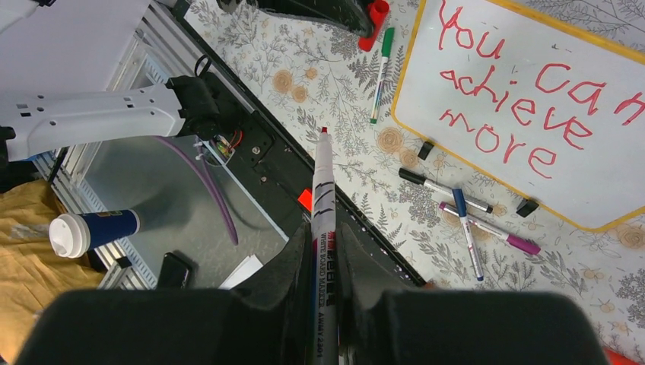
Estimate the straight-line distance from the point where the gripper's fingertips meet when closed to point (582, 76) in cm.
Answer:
28.7

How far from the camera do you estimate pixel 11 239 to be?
107.3cm

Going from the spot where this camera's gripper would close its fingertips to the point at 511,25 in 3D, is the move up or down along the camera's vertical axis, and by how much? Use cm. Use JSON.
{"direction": "up", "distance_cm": 16.2}

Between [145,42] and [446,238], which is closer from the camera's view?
[446,238]

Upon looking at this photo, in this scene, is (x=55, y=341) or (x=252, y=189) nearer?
(x=55, y=341)

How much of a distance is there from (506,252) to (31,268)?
136.9 cm

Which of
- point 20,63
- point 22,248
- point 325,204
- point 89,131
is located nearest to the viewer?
point 325,204

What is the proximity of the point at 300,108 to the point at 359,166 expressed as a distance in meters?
0.144

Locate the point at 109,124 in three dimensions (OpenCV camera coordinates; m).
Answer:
(-0.272, -0.078, 0.410)

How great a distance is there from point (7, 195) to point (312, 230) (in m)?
1.488

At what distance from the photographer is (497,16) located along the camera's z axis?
0.960ft

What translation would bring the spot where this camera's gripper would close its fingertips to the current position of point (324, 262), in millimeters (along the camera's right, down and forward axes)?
(0, 8, -34)

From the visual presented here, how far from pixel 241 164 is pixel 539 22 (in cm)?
49.6

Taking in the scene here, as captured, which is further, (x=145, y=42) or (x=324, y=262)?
(x=145, y=42)

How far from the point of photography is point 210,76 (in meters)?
0.623

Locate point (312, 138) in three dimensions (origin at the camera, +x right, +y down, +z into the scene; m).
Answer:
(-0.021, -0.082, 0.560)

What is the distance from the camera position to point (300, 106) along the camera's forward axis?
22.18 inches

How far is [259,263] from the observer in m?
0.631

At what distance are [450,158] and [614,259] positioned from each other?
0.238 meters

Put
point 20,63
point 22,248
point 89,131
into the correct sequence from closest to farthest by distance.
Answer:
1. point 89,131
2. point 20,63
3. point 22,248

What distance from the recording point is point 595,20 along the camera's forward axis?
0.394 metres

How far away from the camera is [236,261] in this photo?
0.655m

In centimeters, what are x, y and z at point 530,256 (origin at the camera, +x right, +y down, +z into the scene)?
(28.3, 9.7, 45.1)

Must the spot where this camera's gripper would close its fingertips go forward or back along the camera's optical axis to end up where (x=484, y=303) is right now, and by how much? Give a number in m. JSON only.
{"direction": "back", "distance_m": 0.117}

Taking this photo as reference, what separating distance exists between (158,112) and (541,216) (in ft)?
1.770

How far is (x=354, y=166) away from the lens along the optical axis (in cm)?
53.7

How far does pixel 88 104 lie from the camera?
1.295ft
